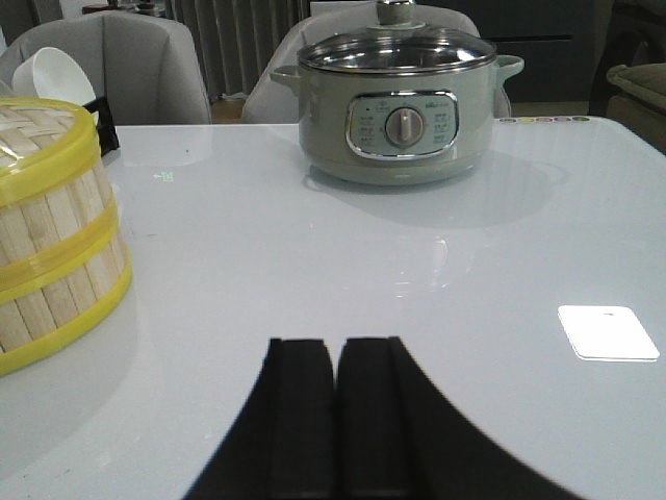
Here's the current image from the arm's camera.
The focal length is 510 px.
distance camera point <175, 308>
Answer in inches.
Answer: about 16.7 inches
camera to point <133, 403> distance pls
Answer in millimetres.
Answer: about 335 millimetres
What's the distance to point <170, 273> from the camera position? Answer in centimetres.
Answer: about 47.2 centimetres
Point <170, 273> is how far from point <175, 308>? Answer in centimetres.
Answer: about 5.8 centimetres
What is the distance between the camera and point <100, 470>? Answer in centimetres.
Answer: about 29.2 centimetres
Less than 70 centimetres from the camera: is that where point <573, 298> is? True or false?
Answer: true
